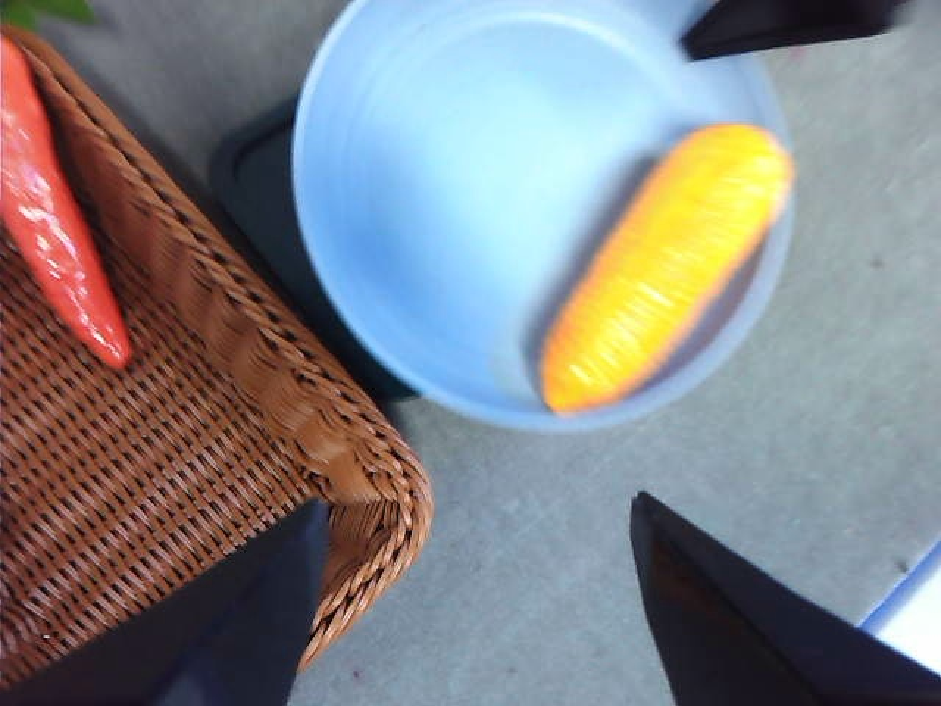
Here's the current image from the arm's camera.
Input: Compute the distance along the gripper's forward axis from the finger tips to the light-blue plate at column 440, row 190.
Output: About 21.3 centimeters, forward only.
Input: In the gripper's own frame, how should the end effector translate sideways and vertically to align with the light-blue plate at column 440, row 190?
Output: The sideways and vertical offset from the gripper's axis to the light-blue plate at column 440, row 190 is 2.0 centimeters left and 3.3 centimeters up.
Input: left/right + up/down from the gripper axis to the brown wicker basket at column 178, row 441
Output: It's 14.2 centimeters left and 7.7 centimeters down in the gripper's frame.
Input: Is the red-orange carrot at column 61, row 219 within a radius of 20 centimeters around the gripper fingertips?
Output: No
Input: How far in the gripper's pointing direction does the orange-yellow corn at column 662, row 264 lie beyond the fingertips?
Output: Around 16.7 centimeters to go.
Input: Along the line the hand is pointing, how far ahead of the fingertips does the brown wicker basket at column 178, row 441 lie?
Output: About 17.3 centimeters along the axis.
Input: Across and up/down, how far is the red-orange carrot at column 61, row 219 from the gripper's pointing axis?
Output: Aligning the claw with the red-orange carrot at column 61, row 219 in the tool frame takes 18.1 centimeters left and 2.4 centimeters up.
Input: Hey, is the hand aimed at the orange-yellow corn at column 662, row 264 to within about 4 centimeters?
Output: No
